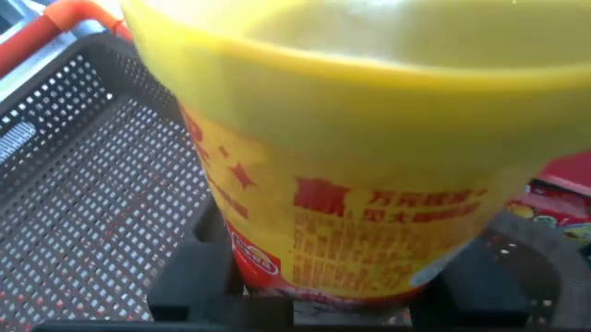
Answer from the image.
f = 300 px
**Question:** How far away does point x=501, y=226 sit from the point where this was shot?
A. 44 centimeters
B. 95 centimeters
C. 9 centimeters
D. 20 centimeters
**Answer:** D

